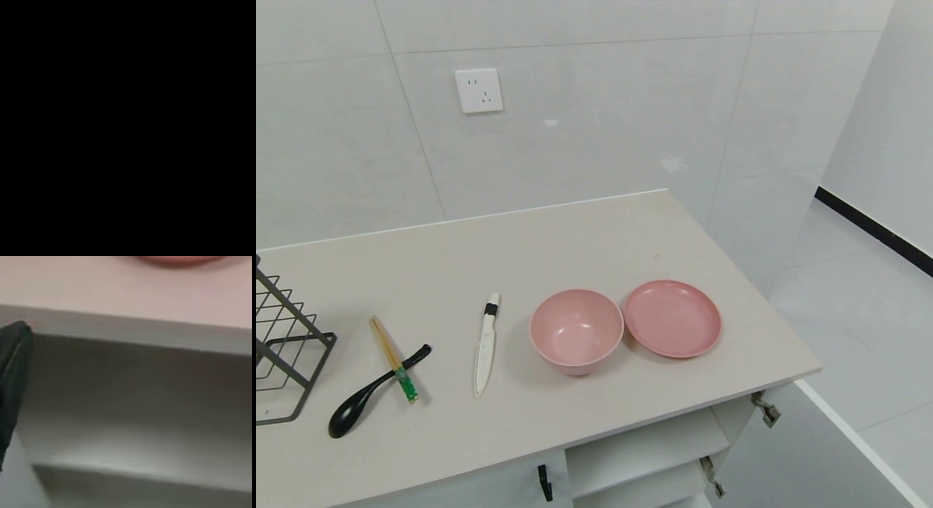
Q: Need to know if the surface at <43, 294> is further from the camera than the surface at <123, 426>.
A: No
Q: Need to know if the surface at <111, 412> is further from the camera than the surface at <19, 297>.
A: Yes
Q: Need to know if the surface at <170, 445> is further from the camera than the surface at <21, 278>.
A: Yes
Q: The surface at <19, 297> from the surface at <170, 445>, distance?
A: Approximately 0.365 meters
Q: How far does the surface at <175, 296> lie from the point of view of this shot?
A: Approximately 0.443 meters
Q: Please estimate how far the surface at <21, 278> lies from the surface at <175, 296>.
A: Approximately 0.144 meters
